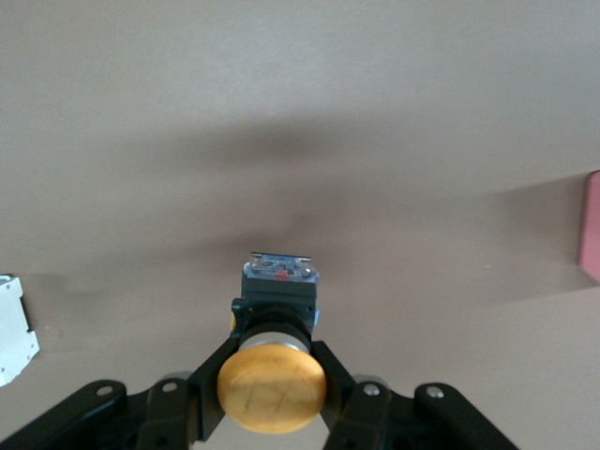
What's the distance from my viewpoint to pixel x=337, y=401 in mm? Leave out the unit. 110
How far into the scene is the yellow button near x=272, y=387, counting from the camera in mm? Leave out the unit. 117
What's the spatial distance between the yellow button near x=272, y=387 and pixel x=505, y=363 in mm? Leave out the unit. 336
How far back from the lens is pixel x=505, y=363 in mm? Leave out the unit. 362
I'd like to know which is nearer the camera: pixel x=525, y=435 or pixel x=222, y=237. pixel x=222, y=237
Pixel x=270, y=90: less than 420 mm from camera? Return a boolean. true
